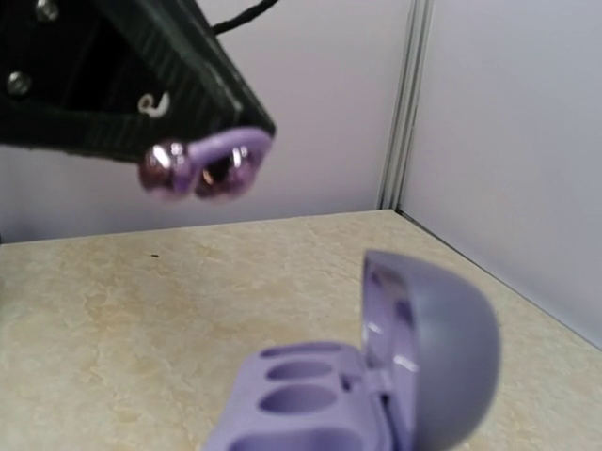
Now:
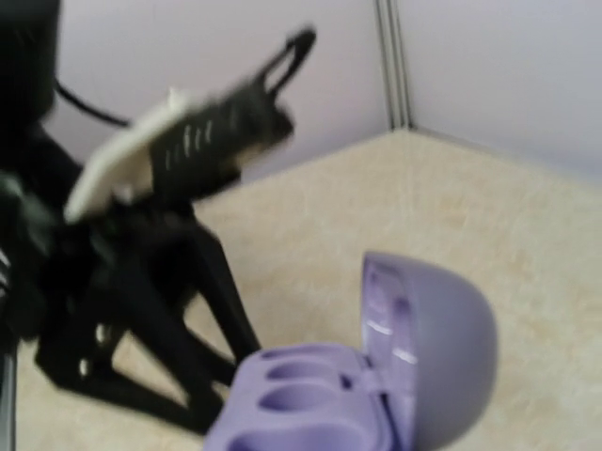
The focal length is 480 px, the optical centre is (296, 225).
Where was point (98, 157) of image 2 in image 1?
moved
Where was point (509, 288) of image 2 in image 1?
hidden
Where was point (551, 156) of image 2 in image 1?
[520, 275]
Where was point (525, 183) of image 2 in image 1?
[490, 295]
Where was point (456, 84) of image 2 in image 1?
[452, 183]
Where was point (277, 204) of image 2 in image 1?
[260, 252]
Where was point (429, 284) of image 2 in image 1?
on the gripper
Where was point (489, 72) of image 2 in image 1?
[485, 183]
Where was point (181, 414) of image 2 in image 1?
moved
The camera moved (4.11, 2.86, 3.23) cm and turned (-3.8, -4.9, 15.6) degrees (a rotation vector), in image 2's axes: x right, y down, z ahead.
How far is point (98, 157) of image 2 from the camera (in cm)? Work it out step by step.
In image 1: it moved, so can't triangulate
Depth by eye ≈ 17.9 cm
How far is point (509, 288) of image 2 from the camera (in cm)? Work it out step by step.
In image 1: hidden, so can't triangulate
Depth by eye ≈ 42.4 cm
